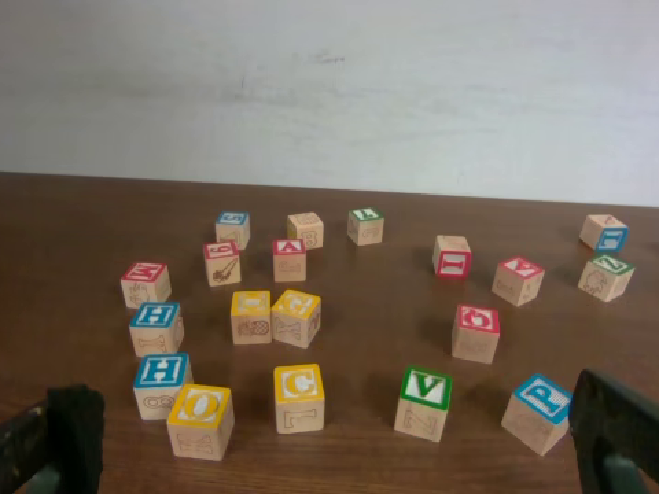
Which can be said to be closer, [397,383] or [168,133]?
[397,383]

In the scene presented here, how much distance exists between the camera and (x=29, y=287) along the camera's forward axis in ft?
1.348

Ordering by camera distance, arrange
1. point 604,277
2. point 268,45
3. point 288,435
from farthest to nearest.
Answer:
point 268,45
point 604,277
point 288,435

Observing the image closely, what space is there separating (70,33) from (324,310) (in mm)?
480

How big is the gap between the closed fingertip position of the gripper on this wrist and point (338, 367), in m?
0.248

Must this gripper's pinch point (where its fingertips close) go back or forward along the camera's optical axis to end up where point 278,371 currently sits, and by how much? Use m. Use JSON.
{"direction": "forward", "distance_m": 0.195}

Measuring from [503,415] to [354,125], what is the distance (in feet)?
1.309

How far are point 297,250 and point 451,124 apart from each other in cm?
28.7

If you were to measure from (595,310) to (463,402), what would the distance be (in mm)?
185

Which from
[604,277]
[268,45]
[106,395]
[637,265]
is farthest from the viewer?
[268,45]

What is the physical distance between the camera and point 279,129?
1.944 ft

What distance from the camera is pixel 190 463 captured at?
26.4cm

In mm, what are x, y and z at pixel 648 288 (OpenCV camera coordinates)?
(316, 42, 441)

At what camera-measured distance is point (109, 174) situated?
648mm

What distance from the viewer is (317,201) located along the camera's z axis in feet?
1.947

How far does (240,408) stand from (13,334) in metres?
0.208

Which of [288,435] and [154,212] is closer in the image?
[288,435]

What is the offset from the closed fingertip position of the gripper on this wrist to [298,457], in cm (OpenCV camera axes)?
(-1.7, 9.4, 17.5)

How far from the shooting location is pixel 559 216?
0.578 m

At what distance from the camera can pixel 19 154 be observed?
25.19 inches

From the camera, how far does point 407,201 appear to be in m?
0.602

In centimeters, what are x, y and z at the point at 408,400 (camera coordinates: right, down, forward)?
(4.8, 9.4, 27.4)

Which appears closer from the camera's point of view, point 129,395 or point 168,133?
point 129,395

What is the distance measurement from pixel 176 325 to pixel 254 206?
0.263 metres

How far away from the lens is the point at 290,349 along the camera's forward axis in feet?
1.152

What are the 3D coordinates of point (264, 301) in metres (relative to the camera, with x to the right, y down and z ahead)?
(-0.052, 0.043, 0.354)

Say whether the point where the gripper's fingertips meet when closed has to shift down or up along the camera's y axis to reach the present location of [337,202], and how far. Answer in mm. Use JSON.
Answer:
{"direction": "up", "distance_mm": 93}
